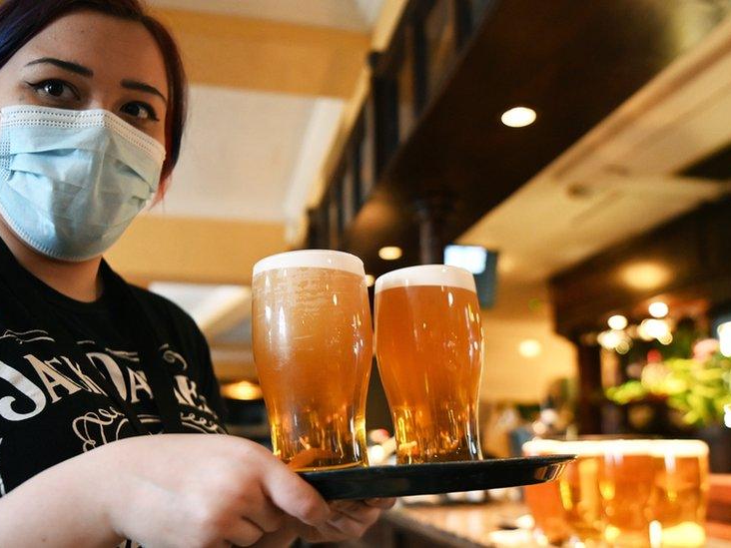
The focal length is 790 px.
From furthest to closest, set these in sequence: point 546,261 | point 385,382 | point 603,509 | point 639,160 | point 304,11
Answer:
1. point 546,261
2. point 639,160
3. point 304,11
4. point 603,509
5. point 385,382

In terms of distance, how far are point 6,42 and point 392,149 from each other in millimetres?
2248

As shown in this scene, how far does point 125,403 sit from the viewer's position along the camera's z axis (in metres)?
0.88

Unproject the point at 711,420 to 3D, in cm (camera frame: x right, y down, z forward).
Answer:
(125, 53, 282)

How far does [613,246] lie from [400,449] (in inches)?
234

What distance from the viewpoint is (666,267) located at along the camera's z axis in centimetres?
564

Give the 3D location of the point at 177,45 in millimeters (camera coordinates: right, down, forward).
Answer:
(-261, -318, 1101)

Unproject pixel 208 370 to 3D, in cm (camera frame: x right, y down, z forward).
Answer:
(-24, 15, 121)

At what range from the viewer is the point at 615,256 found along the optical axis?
6.39 metres

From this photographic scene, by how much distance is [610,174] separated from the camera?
15.8ft

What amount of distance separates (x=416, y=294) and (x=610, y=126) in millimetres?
3600

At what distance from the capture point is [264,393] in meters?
0.78

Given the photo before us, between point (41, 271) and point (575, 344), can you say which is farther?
point (575, 344)

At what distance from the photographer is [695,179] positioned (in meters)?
4.88

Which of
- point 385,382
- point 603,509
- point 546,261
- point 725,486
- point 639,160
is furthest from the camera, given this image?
point 546,261

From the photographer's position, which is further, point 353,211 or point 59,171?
point 353,211

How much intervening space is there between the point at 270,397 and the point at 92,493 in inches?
8.7

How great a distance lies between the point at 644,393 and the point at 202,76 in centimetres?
231

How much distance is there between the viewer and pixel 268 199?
19.0 ft

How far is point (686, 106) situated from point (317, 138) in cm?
210

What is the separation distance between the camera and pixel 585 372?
756cm

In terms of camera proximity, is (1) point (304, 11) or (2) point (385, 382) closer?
(2) point (385, 382)

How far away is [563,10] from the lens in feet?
6.13
